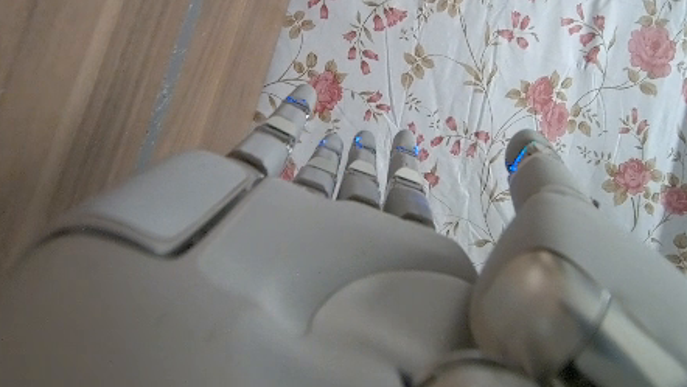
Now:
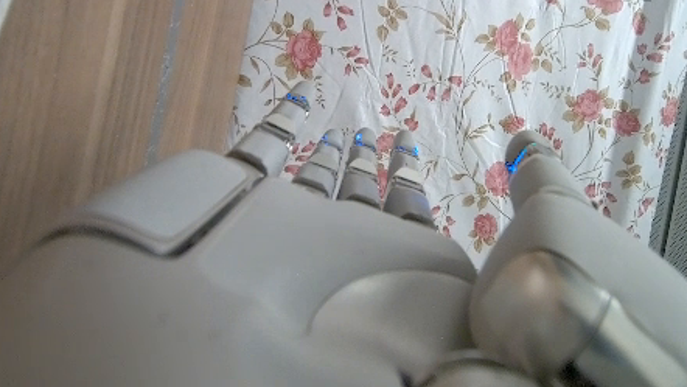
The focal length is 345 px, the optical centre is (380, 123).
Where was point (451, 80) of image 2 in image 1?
[477, 135]
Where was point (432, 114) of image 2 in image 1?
[455, 169]
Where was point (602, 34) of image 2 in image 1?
[648, 99]
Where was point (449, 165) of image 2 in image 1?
[472, 229]
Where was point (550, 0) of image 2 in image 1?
[590, 59]
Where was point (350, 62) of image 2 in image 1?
[371, 108]
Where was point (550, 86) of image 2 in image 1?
[589, 151]
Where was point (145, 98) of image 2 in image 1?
[131, 128]
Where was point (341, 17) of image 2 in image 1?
[365, 61]
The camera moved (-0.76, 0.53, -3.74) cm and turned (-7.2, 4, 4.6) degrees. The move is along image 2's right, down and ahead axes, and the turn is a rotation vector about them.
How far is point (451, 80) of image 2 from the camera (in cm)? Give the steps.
In image 1: (477, 135)
Lens distortion: small
Corrected for the turn = (477, 135) rotated by (7.2, -4, -4.6) degrees = (451, 85)
Parallax in y = 85 - 80 = 5 px, too small to triangulate
Estimated depth ~ 61.9 cm
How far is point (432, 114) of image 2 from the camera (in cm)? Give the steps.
In image 1: (455, 169)
Lens distortion: small
Corrected for the turn = (455, 169) rotated by (7.2, -4, -4.6) degrees = (431, 120)
Parallax in y = 120 - 114 = 6 px, too small to triangulate
Estimated depth ~ 61.9 cm
